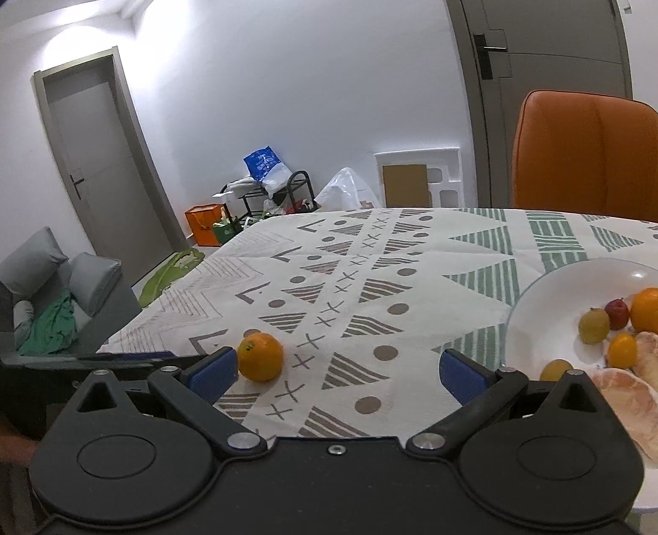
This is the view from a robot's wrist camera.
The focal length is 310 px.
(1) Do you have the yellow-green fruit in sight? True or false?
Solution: True
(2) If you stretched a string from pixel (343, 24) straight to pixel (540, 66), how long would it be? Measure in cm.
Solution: It comes to 99.9 cm.
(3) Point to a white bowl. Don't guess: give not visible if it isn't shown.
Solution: (539, 300)
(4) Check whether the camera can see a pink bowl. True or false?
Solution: False
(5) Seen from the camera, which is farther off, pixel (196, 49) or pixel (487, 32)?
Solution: It would be pixel (196, 49).
